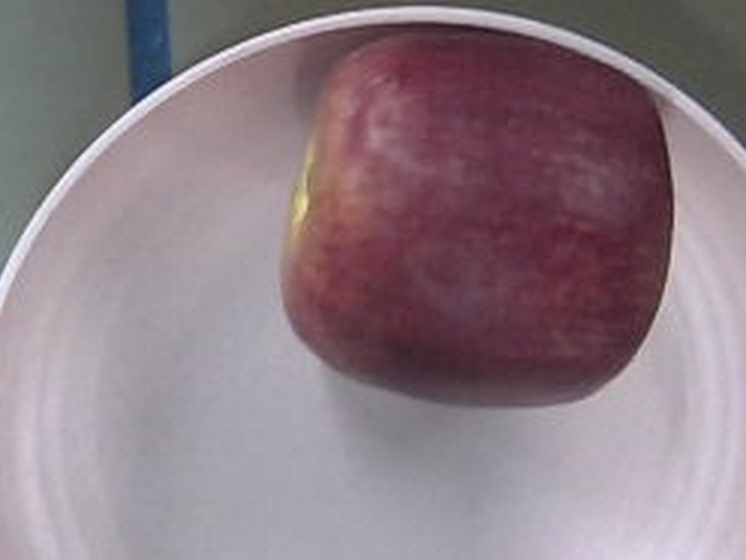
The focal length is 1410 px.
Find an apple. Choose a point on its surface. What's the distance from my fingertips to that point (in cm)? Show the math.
Where the fingertips would meet: at (345, 523), depth ≈ 15.9 cm
Apple: at (482, 200), depth ≈ 25.2 cm
Ahead = object depth − fingertip depth = 25.2 − 15.9 = 9.3 cm
Right of the fingertips ≈ 3.1 cm
Down from the fingertips ≈ -3.5 cm
Straight-line distance = √(ahead² + right² + down²) = √(9.3² + 3.1² + (-3.5)²) = 10.4 cm
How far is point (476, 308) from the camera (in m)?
0.254
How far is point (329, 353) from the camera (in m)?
0.275
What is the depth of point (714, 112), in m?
0.332
